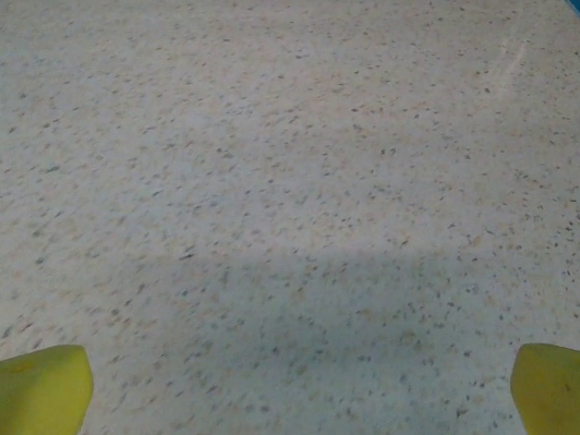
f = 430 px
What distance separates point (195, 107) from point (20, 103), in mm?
About 116 mm.
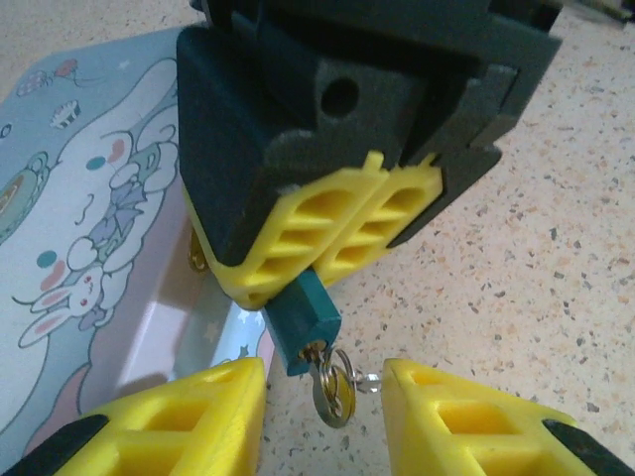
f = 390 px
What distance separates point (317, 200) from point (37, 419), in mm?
About 87 mm.
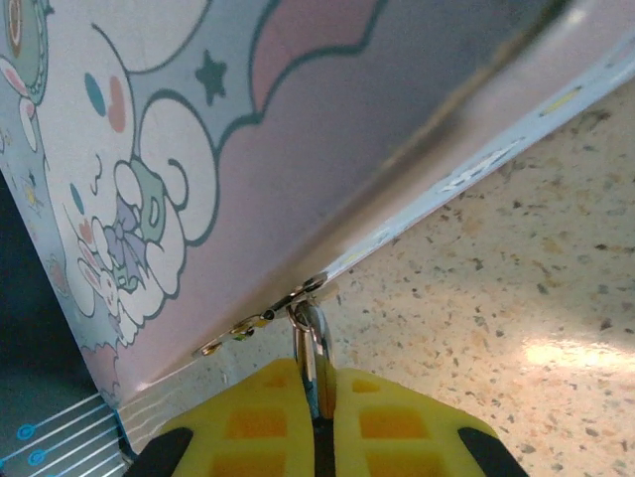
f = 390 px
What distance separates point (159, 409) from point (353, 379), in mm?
About 355 mm.
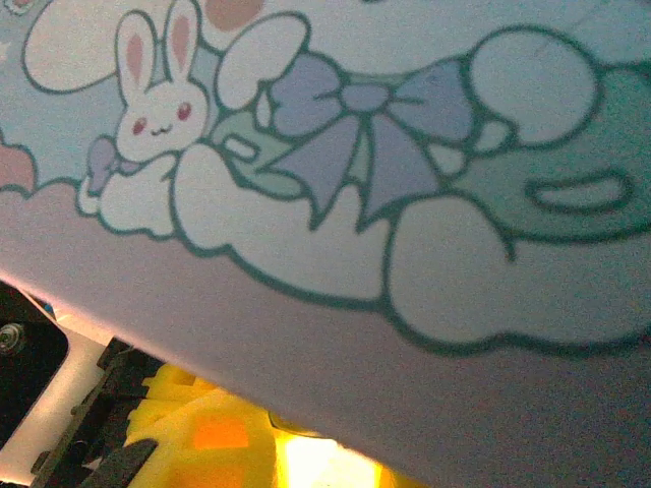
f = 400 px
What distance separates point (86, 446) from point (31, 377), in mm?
About 30 mm.
